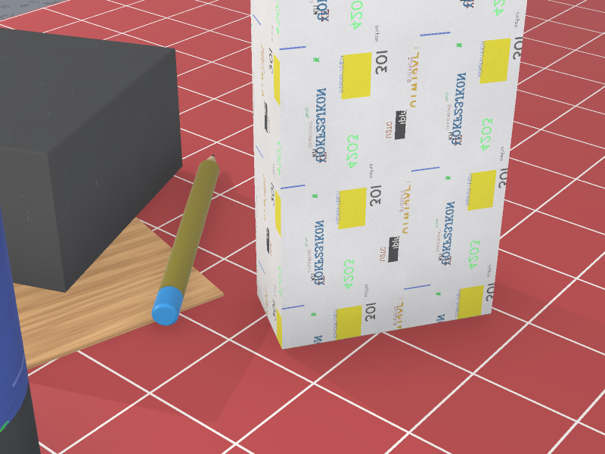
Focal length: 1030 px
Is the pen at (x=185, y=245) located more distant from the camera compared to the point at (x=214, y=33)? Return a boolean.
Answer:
False
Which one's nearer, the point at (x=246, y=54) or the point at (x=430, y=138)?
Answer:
The point at (x=430, y=138).
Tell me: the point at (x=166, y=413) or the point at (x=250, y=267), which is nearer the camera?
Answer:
The point at (x=166, y=413).
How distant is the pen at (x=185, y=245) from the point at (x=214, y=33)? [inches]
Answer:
Around 11.9 in.
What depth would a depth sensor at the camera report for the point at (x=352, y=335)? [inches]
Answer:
Around 15.9 in.
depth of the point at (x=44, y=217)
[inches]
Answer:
Around 16.2 in.
